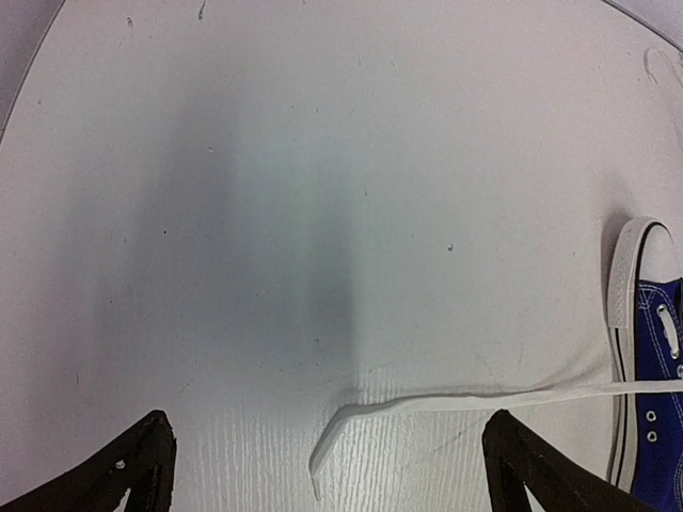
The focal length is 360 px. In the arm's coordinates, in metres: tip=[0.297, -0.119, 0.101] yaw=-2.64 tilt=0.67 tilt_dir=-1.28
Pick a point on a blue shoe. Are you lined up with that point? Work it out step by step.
Blue shoe: at (644, 293)
Spot straight below the gripper: (303, 380)
Gap right in the picture ≈ 0.242 m
Gap up in the picture ≈ 0.042 m
Picture right, in the arm's axes = (cos(yaw), sin(yaw)) = (cos(-2.64), sin(-2.64)) = (-0.877, -0.481)
Picture up, in the arm's axes = (-sin(yaw), cos(yaw)) = (0.481, -0.877)
Move = gap right × picture right + gap up × picture up = 0.242 × (-0.877, -0.481) + 0.042 × (0.481, -0.877) = (-0.192, -0.153) m
New position = tip + move = (0.297, -0.119) + (-0.192, -0.153) = (0.105, -0.272) m
Length of the move = √((-0.192)² + (-0.153)²) = 0.246 m
Lined up (within 0.02 m)? 0.246 ≥ 0.02, so no
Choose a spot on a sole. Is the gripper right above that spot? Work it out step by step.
Sole: at (622, 287)
Spot straight below the gripper: (303, 380)
Gap right in the picture ≈ 0.233 m
Gap up in the picture ≈ 0.049 m
Picture right, in the arm's axes = (cos(yaw), sin(yaw)) = (cos(-2.64), sin(-2.64)) = (-0.877, -0.481)
Picture up, in the arm's axes = (-sin(yaw), cos(yaw)) = (0.481, -0.877)
Move = gap right × picture right + gap up × picture up = 0.233 × (-0.877, -0.481) + 0.049 × (0.481, -0.877) = (-0.181, -0.155) m
New position = tip + move = (0.297, -0.119) + (-0.181, -0.155) = (0.116, -0.274) m
Length of the move = √((-0.181)² + (-0.155)²) = 0.238 m
Lined up (within 0.02 m)? 0.238 ≥ 0.02, so no
